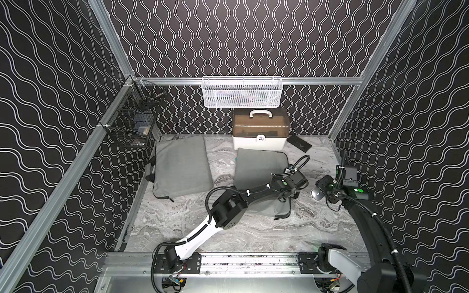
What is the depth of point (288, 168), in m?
0.870
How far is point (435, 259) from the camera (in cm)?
59.9
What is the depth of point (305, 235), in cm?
83.8
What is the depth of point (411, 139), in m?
1.105
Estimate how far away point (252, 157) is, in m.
1.060
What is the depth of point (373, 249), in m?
0.448
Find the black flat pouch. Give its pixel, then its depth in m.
(300, 144), 1.155 m
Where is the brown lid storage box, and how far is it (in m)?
(258, 128), 0.982 m
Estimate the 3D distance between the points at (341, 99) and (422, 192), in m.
0.618
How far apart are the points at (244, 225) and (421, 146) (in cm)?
74.9
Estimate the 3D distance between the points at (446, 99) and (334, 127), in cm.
64.3
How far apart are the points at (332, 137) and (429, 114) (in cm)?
62.7
